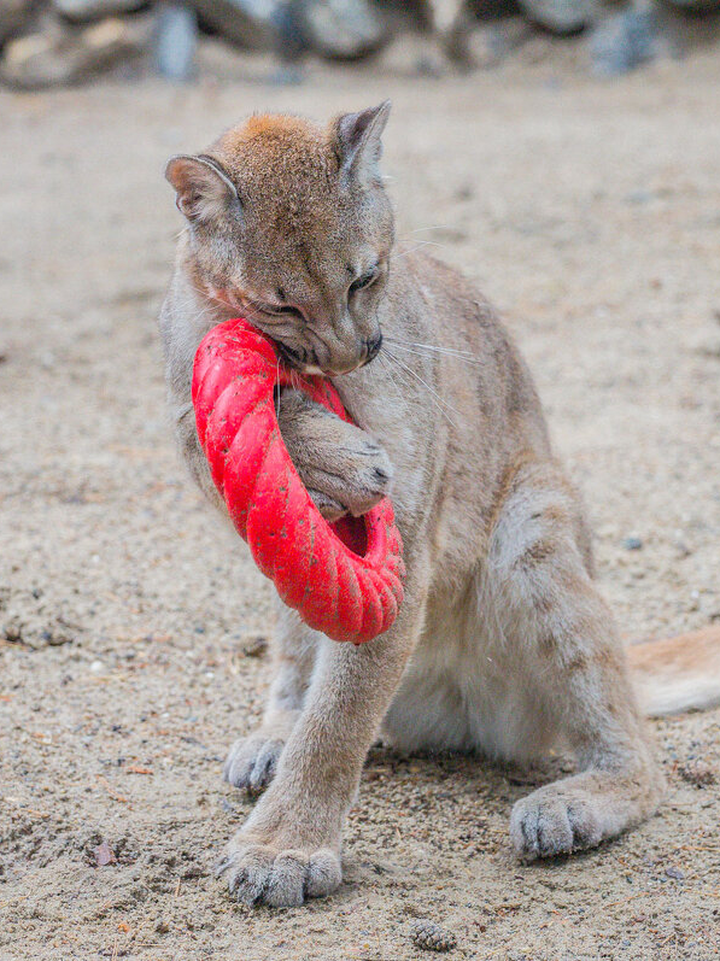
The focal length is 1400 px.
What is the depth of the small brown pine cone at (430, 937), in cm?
326.0
